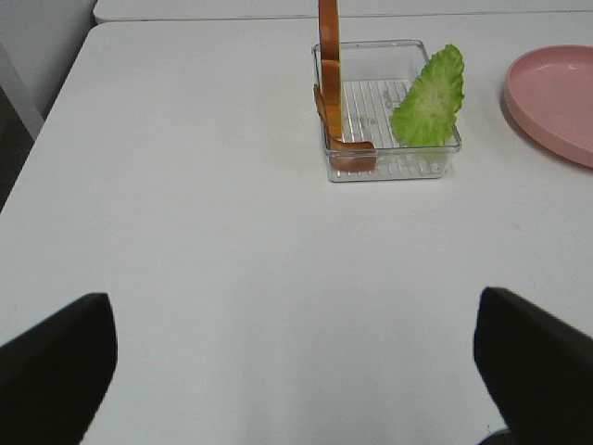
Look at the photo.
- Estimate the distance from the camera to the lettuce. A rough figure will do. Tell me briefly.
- Close to 51 centimetres.
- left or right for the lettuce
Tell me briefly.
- Confirmed: right.
